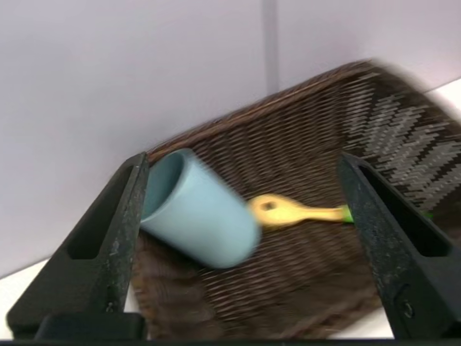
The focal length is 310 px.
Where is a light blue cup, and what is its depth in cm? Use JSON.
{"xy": [197, 216], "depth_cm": 24.7}
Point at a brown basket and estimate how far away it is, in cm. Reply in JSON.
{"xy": [300, 291], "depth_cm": 28.7}
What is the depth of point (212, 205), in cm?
25.7
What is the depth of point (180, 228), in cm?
24.5
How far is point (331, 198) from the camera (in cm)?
33.6
